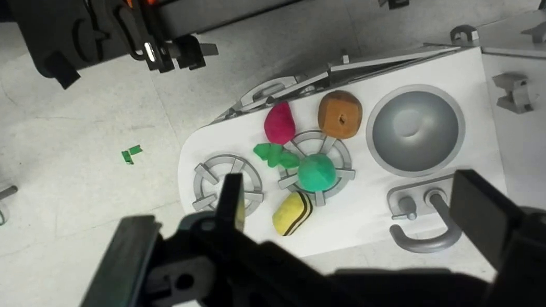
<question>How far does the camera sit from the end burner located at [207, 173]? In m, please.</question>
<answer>0.727 m</answer>
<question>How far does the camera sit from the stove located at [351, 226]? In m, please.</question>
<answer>0.713 m</answer>
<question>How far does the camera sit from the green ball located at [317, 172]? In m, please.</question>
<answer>0.635 m</answer>
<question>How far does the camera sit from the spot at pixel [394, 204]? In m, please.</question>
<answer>0.674 m</answer>
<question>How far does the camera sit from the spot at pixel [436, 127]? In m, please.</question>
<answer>0.659 m</answer>
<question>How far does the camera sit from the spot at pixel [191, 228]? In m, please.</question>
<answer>0.116 m</answer>
